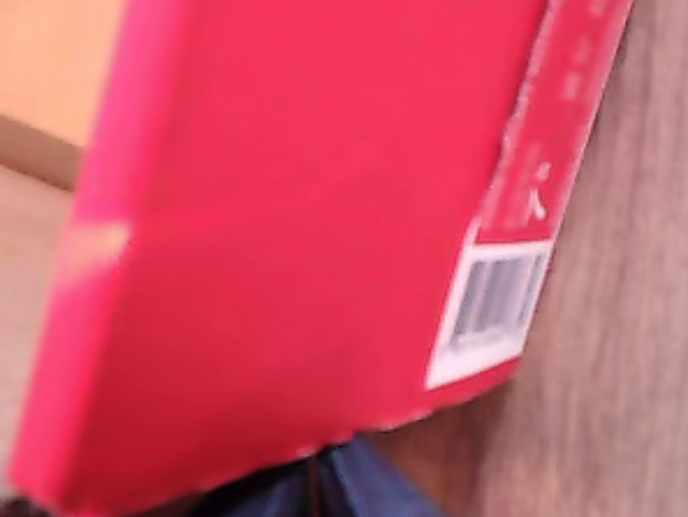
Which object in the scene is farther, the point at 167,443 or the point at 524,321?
the point at 524,321

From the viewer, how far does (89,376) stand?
0.079 m

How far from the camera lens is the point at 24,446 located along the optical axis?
80 mm

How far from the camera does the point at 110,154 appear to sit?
0.075m

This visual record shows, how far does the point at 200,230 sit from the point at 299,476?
40mm

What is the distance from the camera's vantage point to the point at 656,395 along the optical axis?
0.564ft

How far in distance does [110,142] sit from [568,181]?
106 mm

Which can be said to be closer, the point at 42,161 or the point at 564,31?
the point at 564,31

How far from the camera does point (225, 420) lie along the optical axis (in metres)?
0.098

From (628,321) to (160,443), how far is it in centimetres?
10.4

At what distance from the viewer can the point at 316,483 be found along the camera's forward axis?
0.116 metres

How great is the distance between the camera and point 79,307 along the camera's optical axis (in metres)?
0.077

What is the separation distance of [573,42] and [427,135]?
0.043m

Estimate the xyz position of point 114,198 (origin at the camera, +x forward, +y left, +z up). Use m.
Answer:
(0.076, 0.017, 0.004)

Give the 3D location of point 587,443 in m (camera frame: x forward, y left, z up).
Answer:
(0.177, -0.040, -0.031)

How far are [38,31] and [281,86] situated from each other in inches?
5.93

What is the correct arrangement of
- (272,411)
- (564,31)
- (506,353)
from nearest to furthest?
1. (272,411)
2. (564,31)
3. (506,353)

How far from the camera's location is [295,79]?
0.289 ft

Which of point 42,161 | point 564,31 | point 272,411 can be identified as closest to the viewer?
point 272,411

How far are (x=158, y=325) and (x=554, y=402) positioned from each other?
0.360 ft

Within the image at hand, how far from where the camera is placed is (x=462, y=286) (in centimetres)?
13.9

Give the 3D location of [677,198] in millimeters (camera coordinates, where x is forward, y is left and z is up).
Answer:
(170, -53, 10)

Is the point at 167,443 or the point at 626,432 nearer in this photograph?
the point at 167,443
